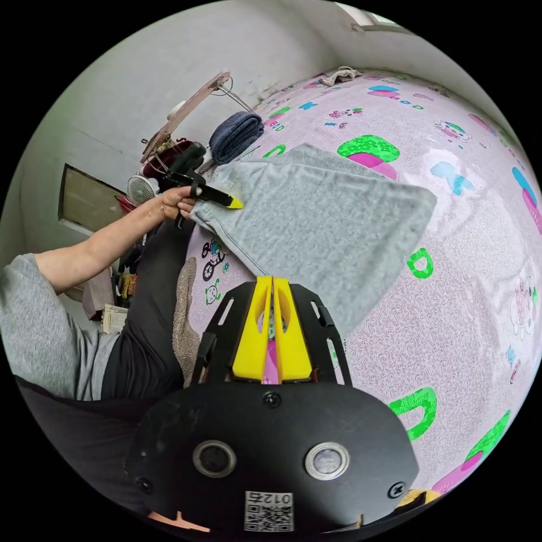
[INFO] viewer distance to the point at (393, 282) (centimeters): 23.1
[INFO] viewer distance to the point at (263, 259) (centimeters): 37.6
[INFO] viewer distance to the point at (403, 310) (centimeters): 21.1
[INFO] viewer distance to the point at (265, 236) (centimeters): 39.6
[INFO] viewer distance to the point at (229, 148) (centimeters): 77.6
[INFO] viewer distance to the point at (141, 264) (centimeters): 53.8
